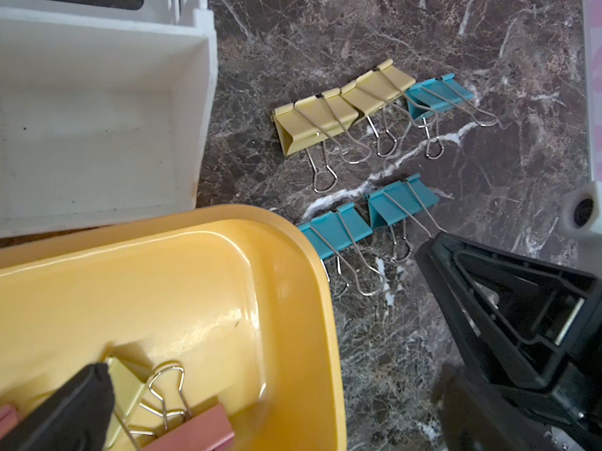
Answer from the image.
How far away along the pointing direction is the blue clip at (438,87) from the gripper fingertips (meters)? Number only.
0.209
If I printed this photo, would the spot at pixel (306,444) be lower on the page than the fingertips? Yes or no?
yes
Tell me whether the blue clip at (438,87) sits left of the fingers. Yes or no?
no
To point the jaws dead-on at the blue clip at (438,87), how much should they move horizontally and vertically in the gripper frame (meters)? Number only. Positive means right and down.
[0.128, -0.031]
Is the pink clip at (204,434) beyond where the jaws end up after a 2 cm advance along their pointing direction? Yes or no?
yes
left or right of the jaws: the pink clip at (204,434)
left
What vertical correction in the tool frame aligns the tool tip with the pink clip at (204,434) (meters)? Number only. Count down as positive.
0.113
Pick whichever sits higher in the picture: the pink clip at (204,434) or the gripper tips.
the gripper tips
